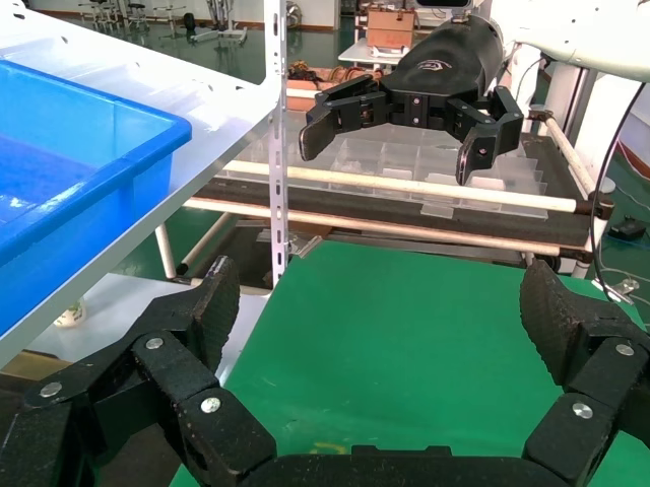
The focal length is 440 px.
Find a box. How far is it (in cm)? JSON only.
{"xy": [388, 24], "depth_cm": 308.2}
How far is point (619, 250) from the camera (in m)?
2.394
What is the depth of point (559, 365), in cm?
13.1
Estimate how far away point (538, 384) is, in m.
0.590
